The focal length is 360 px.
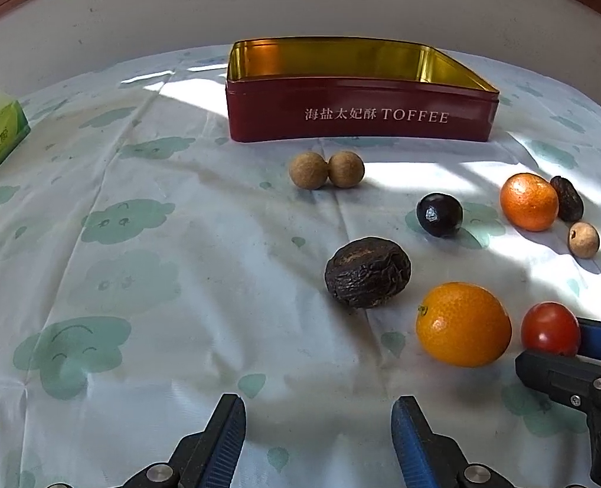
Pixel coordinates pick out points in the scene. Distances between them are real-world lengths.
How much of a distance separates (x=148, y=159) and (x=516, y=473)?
31.0 cm

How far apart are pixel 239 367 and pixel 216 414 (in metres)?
0.042

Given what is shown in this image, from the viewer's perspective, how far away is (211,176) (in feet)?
0.806

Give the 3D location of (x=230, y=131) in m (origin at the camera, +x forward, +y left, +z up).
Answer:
(0.282, 0.056, 0.092)

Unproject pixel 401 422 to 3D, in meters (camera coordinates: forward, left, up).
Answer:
(0.100, -0.031, -0.055)

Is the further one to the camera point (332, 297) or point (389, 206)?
point (389, 206)

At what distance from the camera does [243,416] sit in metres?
0.115

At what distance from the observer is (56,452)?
0.361 feet

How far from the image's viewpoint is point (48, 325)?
15.7 cm

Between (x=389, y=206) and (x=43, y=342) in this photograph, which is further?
(x=389, y=206)

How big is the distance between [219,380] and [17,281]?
16.0cm

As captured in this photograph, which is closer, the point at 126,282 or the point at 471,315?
the point at 471,315

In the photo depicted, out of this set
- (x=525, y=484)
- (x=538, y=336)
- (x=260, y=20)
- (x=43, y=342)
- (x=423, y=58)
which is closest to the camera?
(x=525, y=484)

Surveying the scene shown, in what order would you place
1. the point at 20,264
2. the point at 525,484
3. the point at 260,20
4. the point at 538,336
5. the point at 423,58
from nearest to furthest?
the point at 525,484, the point at 538,336, the point at 20,264, the point at 423,58, the point at 260,20

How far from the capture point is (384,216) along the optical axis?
21.3 cm

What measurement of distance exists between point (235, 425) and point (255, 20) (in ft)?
2.394

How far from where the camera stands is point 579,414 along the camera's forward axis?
0.116 meters

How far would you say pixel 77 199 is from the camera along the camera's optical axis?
9.40 inches

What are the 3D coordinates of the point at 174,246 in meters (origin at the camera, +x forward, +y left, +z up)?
(0.195, 0.070, 0.000)

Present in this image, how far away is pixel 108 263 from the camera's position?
188mm

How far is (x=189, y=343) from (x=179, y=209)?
0.325ft

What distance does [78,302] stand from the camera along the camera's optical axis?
0.168 metres

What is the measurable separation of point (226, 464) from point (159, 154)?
9.81 inches
